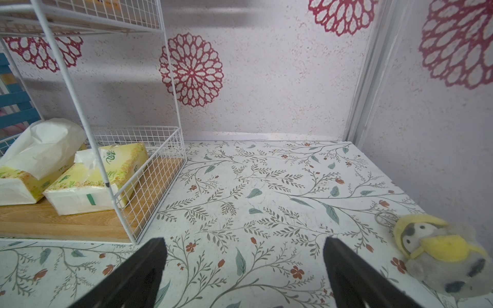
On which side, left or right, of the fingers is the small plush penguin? Measured against the claw, the small plush penguin lies right.
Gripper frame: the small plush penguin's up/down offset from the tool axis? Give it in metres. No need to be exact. On the wrist cam picture, the small plush penguin is away from where the fingers aim, vertically, by 0.08 metres down.
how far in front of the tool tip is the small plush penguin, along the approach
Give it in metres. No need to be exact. Ignoring sideways offset, the small plush penguin is ahead of the fingertips along the gripper's axis by 0.05 metres.
